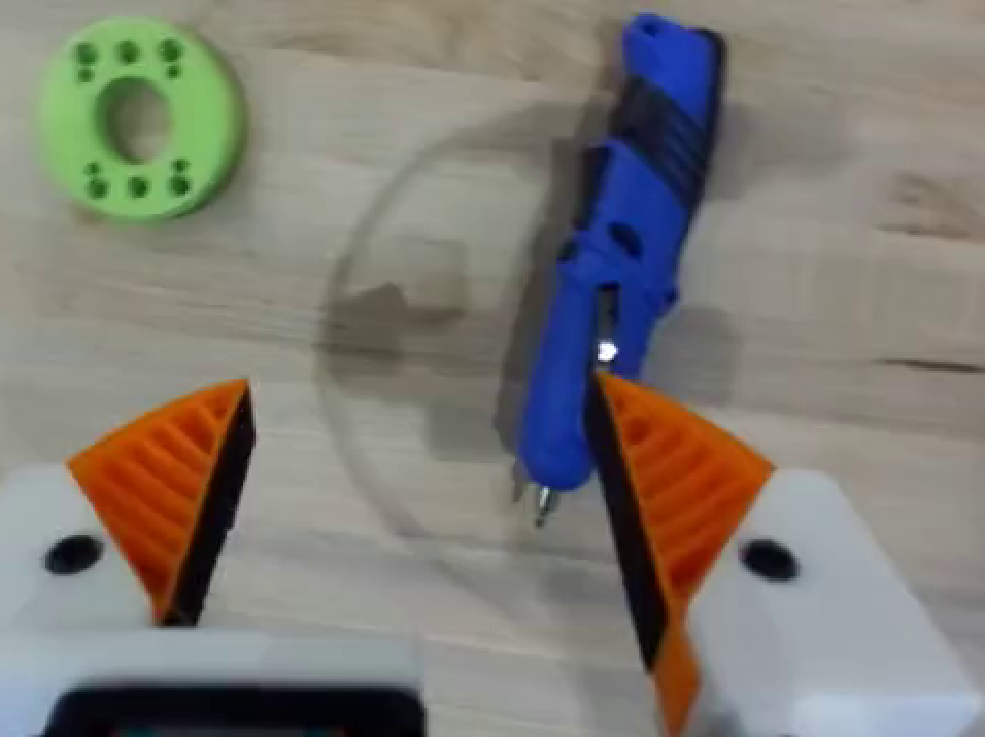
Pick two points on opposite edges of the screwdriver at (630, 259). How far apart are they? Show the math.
Actual span ~ 4.7 cm
Opposite edges: (566, 243), (676, 271)
Span in the image = sqrt((676 - 566)**2 + (271 - 243)**2) = 114 px
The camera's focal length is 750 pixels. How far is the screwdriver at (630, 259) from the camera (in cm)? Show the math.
Distance = focal length * actual span / span in the image = 750 * 4.7 / 114 = 30.9 cm
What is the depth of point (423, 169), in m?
0.35
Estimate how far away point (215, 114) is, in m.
0.33
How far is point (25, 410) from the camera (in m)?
0.39
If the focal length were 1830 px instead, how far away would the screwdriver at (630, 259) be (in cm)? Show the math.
Distance = focal length * actual span / span in the image = 1830 * 4.7 / 114 = 75.4 cm
